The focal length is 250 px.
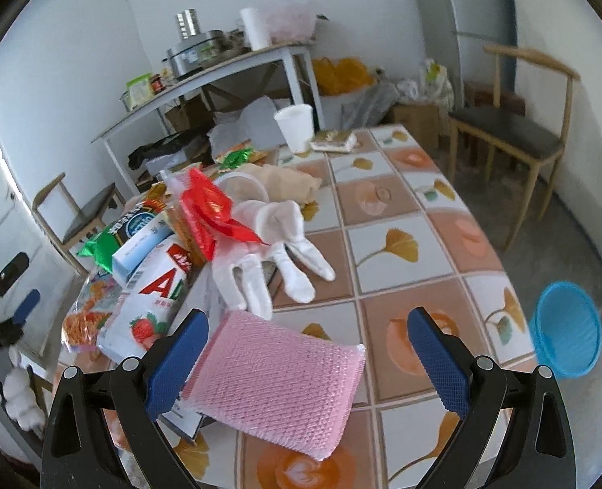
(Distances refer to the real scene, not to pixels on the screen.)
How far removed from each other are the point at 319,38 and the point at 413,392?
219.0cm

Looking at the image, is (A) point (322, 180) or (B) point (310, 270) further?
(A) point (322, 180)

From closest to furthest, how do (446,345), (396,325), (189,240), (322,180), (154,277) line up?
(446,345) < (396,325) < (154,277) < (189,240) < (322,180)

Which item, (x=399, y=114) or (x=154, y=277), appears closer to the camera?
(x=154, y=277)

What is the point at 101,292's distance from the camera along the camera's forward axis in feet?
0.896

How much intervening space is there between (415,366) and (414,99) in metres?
1.478

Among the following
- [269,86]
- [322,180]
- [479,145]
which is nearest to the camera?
[322,180]

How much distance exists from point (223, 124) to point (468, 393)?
4.932ft

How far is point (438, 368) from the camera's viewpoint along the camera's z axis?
73mm

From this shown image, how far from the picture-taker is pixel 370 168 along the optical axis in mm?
370

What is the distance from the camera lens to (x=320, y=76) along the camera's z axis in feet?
4.547

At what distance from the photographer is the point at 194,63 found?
2.584 feet

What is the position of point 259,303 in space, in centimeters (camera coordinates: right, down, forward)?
(-3.4, 4.8, 19.9)

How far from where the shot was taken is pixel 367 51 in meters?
1.479

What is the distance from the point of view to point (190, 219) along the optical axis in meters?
0.229

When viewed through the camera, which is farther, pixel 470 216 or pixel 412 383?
pixel 470 216

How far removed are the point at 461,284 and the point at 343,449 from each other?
170mm

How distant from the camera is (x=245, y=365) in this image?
14.6 cm

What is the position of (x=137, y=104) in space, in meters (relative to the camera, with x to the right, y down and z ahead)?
(-0.874, -0.736, 0.933)

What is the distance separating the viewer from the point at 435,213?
0.264 m

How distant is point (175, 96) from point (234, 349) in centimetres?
107.3

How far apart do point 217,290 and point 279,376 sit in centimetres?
10.8

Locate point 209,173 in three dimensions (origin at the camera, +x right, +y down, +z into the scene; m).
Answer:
(-0.212, -0.162, 0.526)
